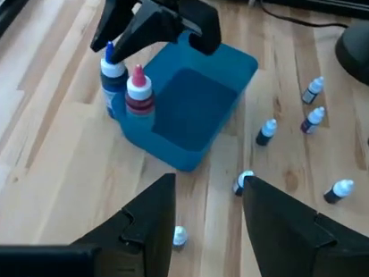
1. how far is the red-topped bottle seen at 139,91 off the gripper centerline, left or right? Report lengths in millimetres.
About 64 mm to the left, I think.
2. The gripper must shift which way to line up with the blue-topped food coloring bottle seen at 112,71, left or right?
Looks like left.
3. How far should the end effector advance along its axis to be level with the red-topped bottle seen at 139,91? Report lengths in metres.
0.216 m along the approach axis.
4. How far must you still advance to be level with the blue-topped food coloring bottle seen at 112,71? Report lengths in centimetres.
Around 23.9 cm forward.
